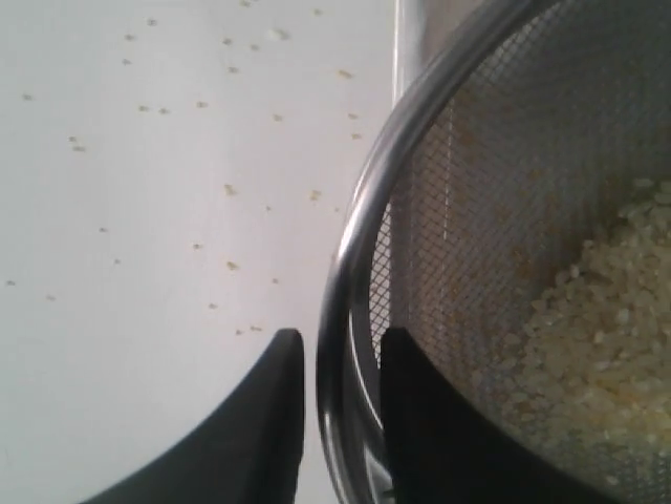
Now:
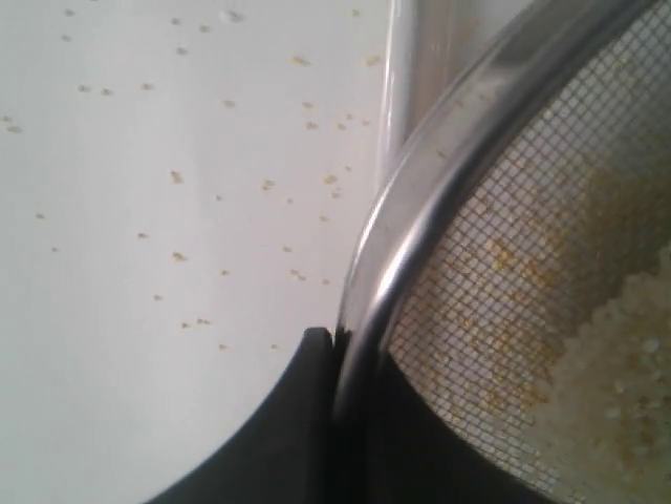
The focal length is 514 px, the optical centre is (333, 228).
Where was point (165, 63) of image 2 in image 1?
[217, 82]
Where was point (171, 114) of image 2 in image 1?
[223, 130]
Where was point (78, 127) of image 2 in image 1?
[137, 145]
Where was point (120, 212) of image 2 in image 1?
[176, 224]
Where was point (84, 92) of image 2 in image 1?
[143, 112]
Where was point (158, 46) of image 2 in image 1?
[211, 66]
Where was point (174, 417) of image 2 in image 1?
hidden
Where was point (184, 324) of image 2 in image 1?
[237, 332]
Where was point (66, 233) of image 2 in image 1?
[127, 245]
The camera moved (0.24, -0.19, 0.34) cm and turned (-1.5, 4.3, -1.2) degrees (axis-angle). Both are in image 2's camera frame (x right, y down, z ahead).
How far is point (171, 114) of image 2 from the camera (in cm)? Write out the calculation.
In image 1: (223, 130)
Lens distortion: small
With the camera's turn undone = (223, 130) rotated by (1.5, -4.3, 1.2) degrees = (183, 111)
Parallax in x = 183 − 171 = 12 px
Pixels from centre = 183 − 333 = -150 px
Depth = (focal length × move right − pixels from centre × move ahead) / parallax = (514 × 0.24 − (-150) × 0.34) / 12 = (123.36 − (-51)) / 12 = 174.36 / 12 = 14.5 cm
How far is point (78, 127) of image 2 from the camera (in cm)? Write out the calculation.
In image 1: (137, 145)
Lens distortion: small
With the camera's turn undone = (137, 145) rotated by (1.5, -4.3, 1.2) degrees = (92, 124)
Parallax in x = 92 − 78 = 14 px
Pixels from centre = 92 − 333 = -241 px
Depth = (focal length × move right − pixels from centre × move ahead) / parallax = (514 × 0.24 − (-241) × 0.34) / 14 = (123.36 − (-81.94)) / 14 = 205.3 / 14 = 14.7 cm
